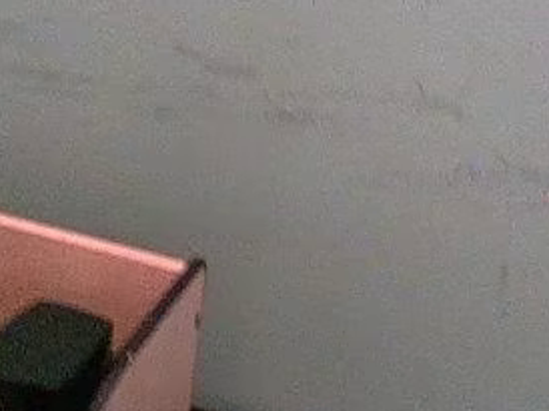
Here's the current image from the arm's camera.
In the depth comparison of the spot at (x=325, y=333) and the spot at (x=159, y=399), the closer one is the spot at (x=159, y=399).
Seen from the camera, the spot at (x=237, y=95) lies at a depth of 365 mm.
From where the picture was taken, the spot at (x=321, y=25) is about 346 mm away.
